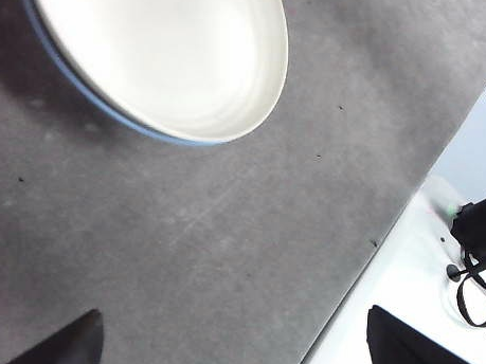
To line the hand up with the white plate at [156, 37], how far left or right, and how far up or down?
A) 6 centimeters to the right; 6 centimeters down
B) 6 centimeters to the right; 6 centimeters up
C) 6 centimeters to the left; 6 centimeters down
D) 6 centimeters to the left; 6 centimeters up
D) 6 centimeters to the left; 6 centimeters up

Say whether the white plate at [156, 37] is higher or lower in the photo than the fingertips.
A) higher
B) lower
A) higher

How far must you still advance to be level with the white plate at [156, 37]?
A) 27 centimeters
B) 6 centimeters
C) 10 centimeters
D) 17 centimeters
A) 27 centimeters

